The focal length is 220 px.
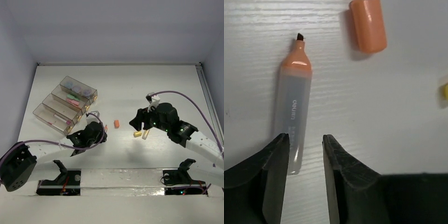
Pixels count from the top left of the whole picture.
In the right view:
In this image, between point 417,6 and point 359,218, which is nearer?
point 359,218

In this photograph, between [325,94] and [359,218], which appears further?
[325,94]

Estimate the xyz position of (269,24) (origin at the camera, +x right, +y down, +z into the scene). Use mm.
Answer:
(-46, -61, 150)

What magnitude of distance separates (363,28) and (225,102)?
114 millimetres

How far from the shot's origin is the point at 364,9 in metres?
0.167

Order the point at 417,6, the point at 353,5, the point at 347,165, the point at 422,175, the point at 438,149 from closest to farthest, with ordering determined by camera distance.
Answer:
the point at 422,175, the point at 347,165, the point at 353,5, the point at 417,6, the point at 438,149

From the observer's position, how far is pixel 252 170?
8.2cm

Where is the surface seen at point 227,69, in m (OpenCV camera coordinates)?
(-0.072, -0.028, 0.139)

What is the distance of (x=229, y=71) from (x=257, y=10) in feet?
0.150

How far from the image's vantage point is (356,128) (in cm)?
19.3

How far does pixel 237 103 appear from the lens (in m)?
0.144

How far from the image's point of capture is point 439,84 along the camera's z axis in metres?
0.236

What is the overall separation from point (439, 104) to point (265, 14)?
19.0 cm

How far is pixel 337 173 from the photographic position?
8.2 cm

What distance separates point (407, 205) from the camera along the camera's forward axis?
0.108ft

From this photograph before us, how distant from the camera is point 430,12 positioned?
21.9 cm

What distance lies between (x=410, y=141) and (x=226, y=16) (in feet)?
0.632
